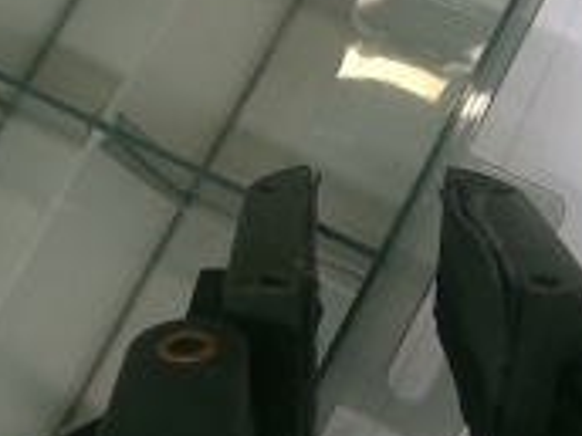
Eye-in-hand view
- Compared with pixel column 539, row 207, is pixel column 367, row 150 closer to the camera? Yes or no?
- no
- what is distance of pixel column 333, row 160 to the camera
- 5.9 in
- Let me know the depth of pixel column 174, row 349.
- 2.8 in
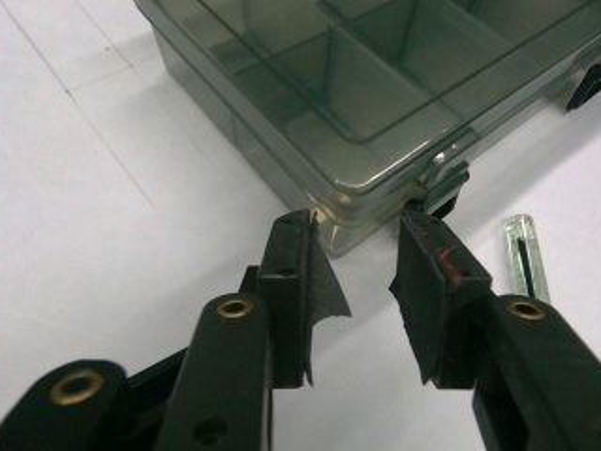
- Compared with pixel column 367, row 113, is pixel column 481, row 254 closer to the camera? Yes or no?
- no
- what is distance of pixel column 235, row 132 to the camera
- 6.4 in
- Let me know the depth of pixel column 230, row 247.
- 6.0 in
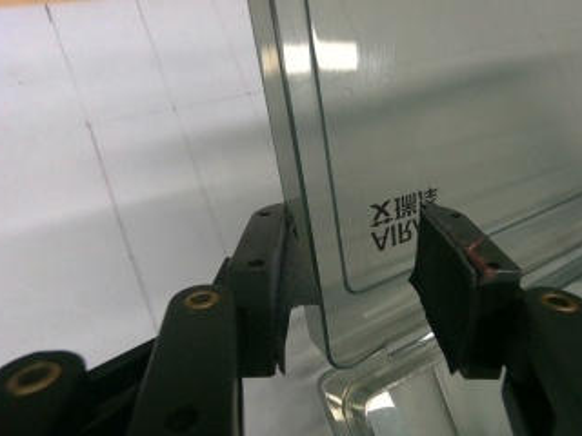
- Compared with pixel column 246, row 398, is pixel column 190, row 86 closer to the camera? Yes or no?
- no
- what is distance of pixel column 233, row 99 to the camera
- 6.4 in
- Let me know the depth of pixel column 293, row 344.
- 5.6 in
